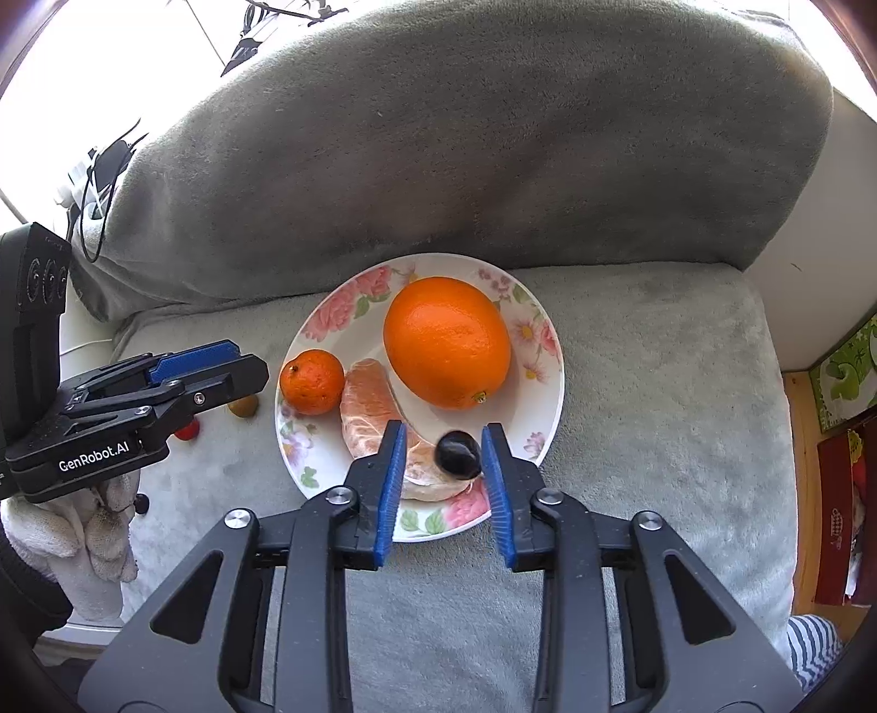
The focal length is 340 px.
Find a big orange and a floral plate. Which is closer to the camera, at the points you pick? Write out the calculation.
Big orange: at (445, 335), depth: about 16.1 cm
Floral plate: at (345, 325), depth: about 23.5 cm
Compare the depths: 16.1 < 23.5
Closer to the camera: big orange
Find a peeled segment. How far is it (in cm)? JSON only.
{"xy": [370, 405], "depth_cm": 19.6}
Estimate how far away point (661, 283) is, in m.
0.203
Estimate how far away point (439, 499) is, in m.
0.161
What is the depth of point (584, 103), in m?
0.119
